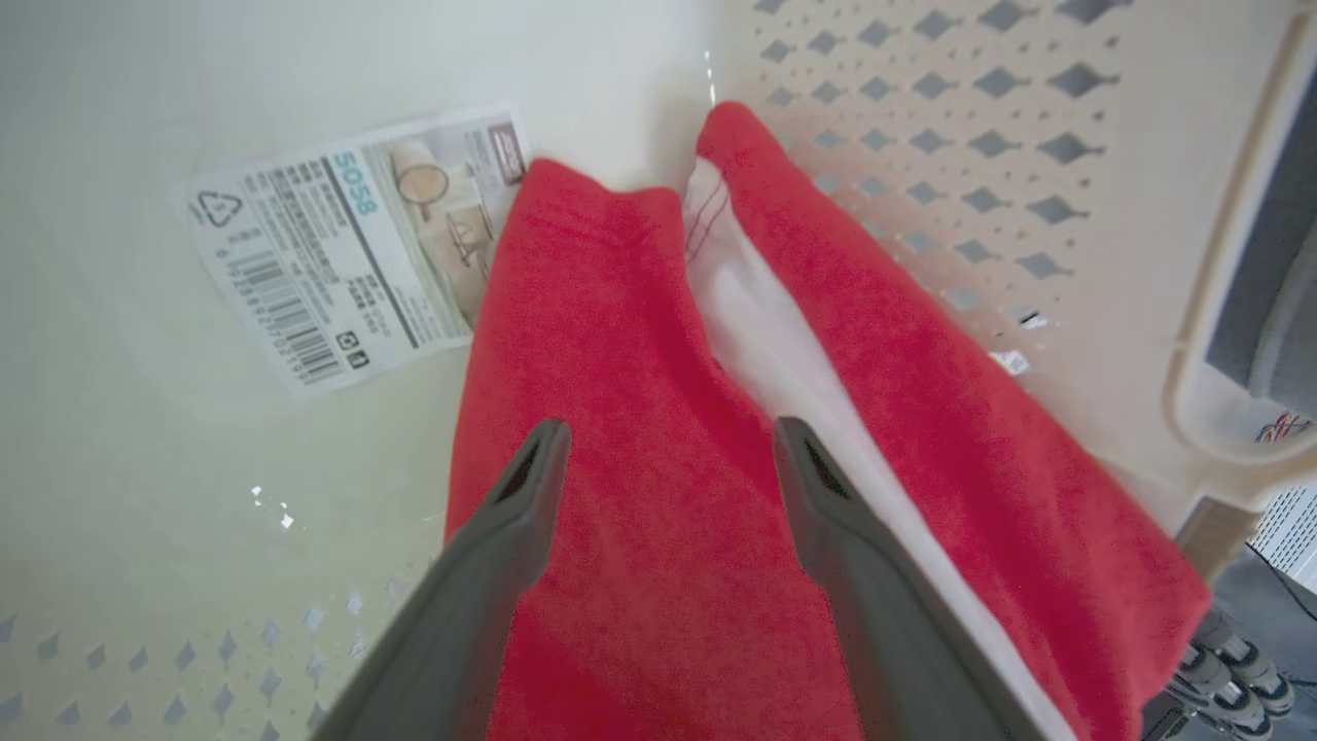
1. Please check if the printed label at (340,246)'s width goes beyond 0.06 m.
Yes.
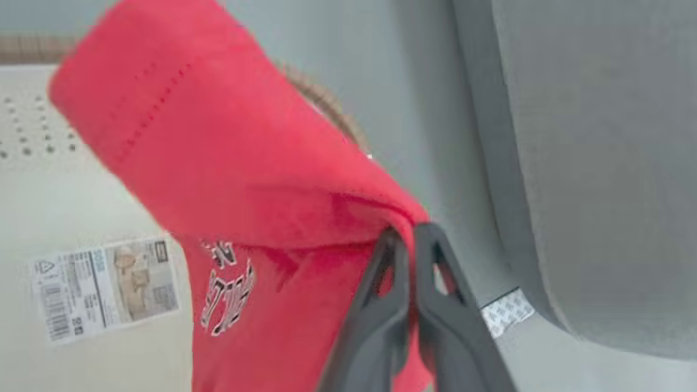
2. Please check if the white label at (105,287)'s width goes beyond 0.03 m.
Yes.
